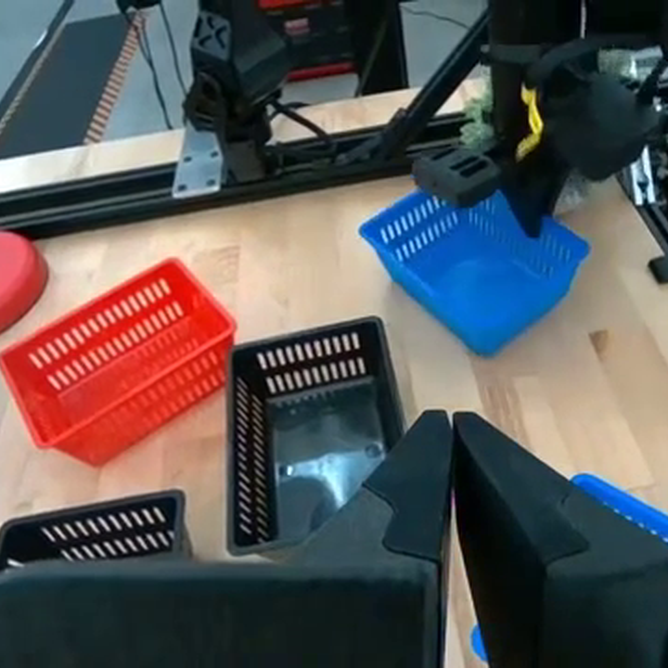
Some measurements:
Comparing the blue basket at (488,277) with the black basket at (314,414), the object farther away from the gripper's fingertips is the blue basket.
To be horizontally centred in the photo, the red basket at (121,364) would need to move right.
